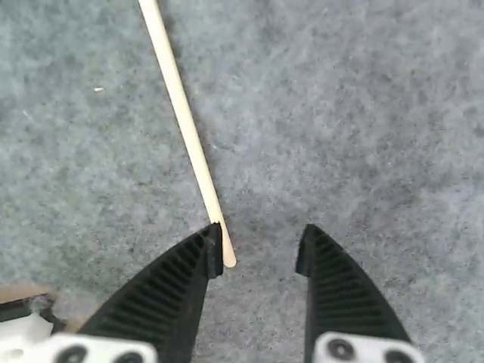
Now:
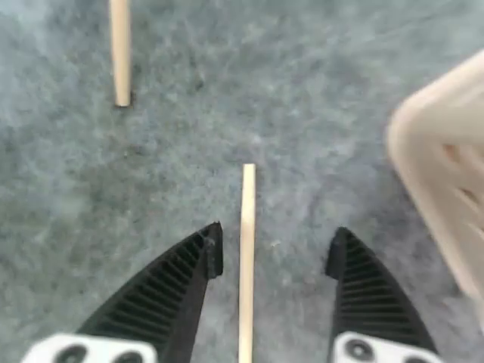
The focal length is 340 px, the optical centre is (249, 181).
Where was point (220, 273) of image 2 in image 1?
on the gripper
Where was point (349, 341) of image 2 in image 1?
on the gripper
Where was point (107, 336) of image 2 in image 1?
on the gripper
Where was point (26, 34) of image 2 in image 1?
out of view
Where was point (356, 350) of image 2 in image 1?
on the gripper
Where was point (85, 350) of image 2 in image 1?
on the gripper
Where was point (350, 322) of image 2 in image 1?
on the gripper
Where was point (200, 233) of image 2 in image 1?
on the gripper
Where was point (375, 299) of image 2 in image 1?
on the gripper
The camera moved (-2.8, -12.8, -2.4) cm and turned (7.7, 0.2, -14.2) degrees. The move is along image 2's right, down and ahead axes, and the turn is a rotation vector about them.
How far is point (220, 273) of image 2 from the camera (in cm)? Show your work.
Same point in image 1: it moves with the camera, so can't triangulate
Depth by eye ≈ 12.2 cm
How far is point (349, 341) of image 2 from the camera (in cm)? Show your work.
Same point in image 1: it moves with the camera, so can't triangulate
Depth by eye ≈ 7.6 cm
